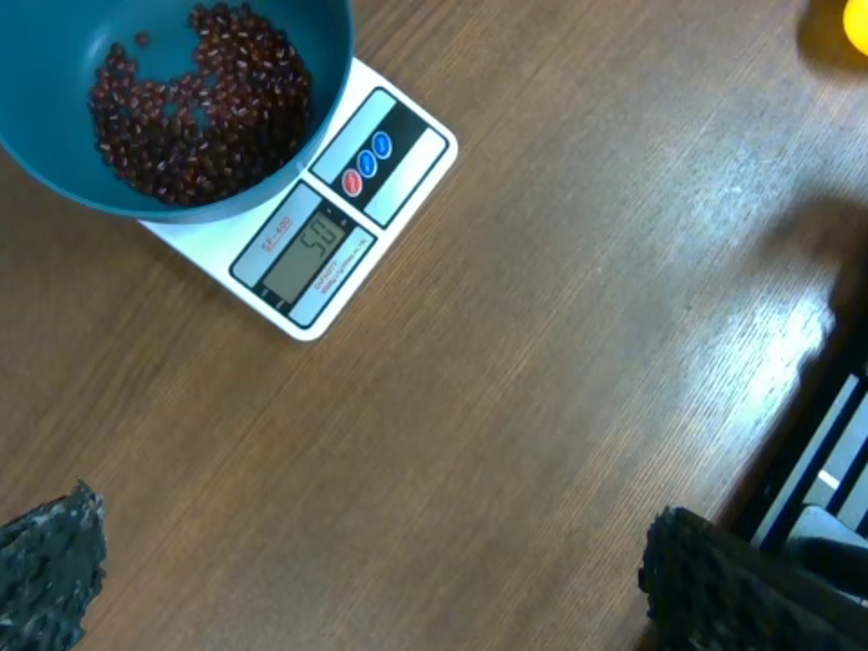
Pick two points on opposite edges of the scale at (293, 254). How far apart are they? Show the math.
Actual size ≈ 15.3 cm
Edge pixels: (226, 288), (390, 83)
Apparent size = √((390 − 226)² + (288 − 83)²) = 263 px
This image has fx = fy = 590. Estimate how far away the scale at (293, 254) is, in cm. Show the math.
Distance = focal length × actual size / apparent size = 590 × 15.3 / 263 = 34.3 cm
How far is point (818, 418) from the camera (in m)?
0.338
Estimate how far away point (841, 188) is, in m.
0.373
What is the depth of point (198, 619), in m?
0.316
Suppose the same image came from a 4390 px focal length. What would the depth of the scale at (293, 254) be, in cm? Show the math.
Distance = focal length × actual size / apparent size = 4390 × 15.3 / 263 = 255.4 cm
